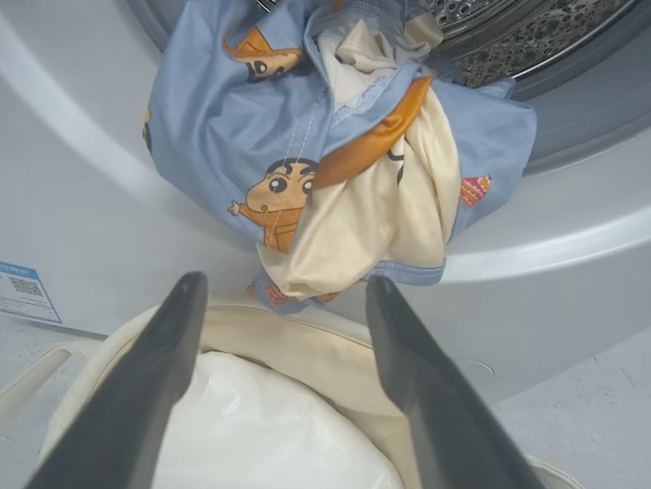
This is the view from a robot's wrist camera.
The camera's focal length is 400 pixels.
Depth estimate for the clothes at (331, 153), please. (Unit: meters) 0.222 m or so.
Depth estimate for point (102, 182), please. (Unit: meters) 0.264 m or so.
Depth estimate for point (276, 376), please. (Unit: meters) 0.383 m or so.
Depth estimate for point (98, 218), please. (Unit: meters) 0.293 m or so.
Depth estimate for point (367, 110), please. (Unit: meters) 0.225 m or so.
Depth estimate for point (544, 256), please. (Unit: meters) 0.307 m or so.
